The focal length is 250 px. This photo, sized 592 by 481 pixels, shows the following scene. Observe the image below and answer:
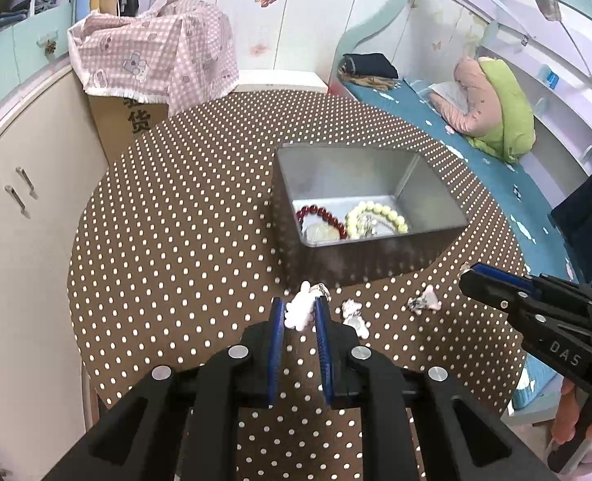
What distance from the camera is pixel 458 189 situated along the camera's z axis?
313mm

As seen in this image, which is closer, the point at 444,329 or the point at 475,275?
the point at 475,275

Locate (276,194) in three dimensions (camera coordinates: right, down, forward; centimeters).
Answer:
(-1.5, -3.6, 19.5)

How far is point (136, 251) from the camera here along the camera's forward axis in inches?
7.52

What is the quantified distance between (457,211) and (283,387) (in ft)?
0.633

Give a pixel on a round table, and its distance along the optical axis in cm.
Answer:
(170, 253), 19.5 cm

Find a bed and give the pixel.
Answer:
(442, 131)

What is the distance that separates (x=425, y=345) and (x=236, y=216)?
20.3 centimetres

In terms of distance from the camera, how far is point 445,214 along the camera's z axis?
196 mm

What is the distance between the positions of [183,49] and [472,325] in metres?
0.957

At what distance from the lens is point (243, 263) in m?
0.201

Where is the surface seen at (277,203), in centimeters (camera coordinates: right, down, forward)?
(-1.4, -2.8, 19.1)

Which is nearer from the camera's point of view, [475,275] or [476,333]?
[475,275]

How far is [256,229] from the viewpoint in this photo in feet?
0.732

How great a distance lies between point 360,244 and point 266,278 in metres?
0.084

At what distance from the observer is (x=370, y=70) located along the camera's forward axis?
1.183m

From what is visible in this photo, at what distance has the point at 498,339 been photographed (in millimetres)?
183

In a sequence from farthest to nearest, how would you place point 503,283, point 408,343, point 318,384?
point 408,343
point 318,384
point 503,283

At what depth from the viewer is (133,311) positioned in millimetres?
162
